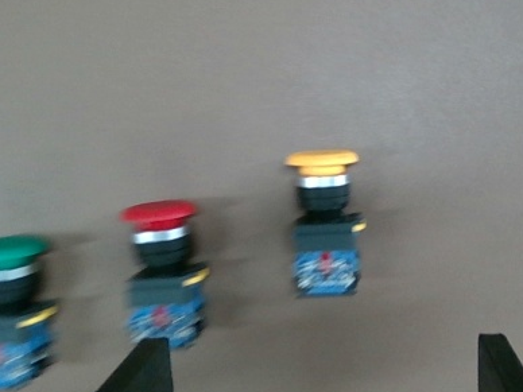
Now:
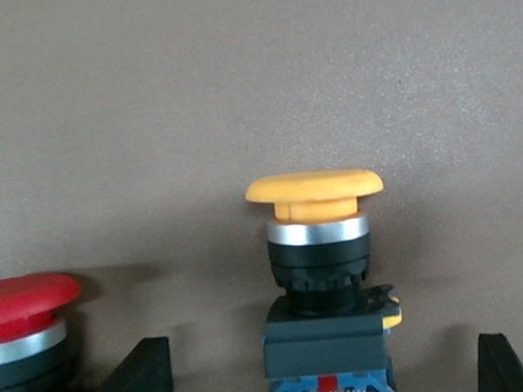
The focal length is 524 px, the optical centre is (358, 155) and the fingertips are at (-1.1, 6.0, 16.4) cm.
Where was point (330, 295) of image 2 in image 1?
[328, 212]
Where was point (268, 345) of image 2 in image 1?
[296, 237]
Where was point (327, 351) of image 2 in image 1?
[326, 240]
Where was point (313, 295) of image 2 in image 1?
[319, 212]
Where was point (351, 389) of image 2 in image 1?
[337, 259]
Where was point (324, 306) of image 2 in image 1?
[324, 217]
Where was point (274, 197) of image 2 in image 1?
[300, 163]
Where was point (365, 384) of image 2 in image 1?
[344, 257]
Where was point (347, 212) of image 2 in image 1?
[337, 171]
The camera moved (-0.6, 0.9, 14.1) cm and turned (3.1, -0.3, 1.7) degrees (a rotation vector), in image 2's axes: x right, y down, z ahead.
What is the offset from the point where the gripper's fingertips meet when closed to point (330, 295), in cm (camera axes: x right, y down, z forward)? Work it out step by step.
Match in image 1: (328, 212)
Lens distortion: small
Corrected for the turn = (328, 212) rotated by (-3.1, 0.3, -1.7) degrees = (333, 242)
Parallax in y = 242 − 295 = -53 px
Pixels from centre = 242 − 155 = 87 px
Depth = (focal length × move down − pixels from centre × move ahead) ÷ parallax = (524 × 0.9 − 87 × 14.1) ÷ (-53) = (471.6 − 1226.7) ÷ (-53) = -755.1 ÷ (-53) = 14.2 cm
Right of the camera = (x − centre x) × depth ÷ focal length = (330 − 358) × 14.2 ÷ 524 = -0.8 cm
Down from the camera = (y − centre y) × depth ÷ focal length = (295 − 155) × 14.2 ÷ 524 = 3.8 cm
Offset = (right, down, depth) − fingertips = (-0.8, 3.8, 14.2) − (-1.1, 6.0, 16.4) = (0.3, -2.2, -2.2) cm
If I closed now, would that point be between the fingertips? no
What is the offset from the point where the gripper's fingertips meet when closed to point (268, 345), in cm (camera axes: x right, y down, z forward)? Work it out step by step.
Match in image 1: (296, 237)
Lens distortion: small
Corrected for the turn = (296, 237) rotated by (-3.1, 0.3, -1.7) degrees = (301, 268)
Parallax in y = 268 − 345 = -77 px
Pixels from centre = 268 − 155 = 113 px
Depth = (focal length × move down − pixels from centre × move ahead) ÷ parallax = (524 × 0.9 − 113 × 14.1) ÷ (-77) = (471.6 − 1593.3) ÷ (-77) = -1121.7 ÷ (-77) = 14.6 cm
Right of the camera = (x − centre x) × depth ÷ focal length = (268 − 358) × 14.6 ÷ 524 = -2.5 cm
Down from the camera = (y − centre y) × depth ÷ focal length = (345 − 155) × 14.6 ÷ 524 = 5.3 cm
Offset = (right, down, depth) − fingertips = (-2.5, 5.3, 14.6) − (-1.1, 6.0, 16.4) = (-1.4, -0.7, -1.8) cm
If I closed now, would that point be between the fingertips? yes
